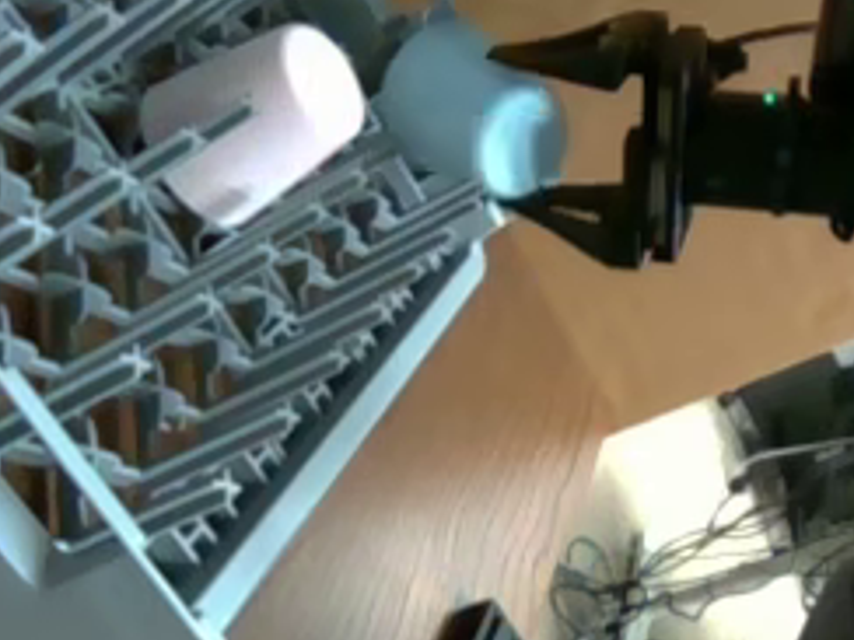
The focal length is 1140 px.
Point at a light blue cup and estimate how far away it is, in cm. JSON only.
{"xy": [474, 113], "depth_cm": 58.2}
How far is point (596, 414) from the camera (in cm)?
97.1
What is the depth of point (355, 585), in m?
0.600
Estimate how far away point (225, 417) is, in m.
0.516
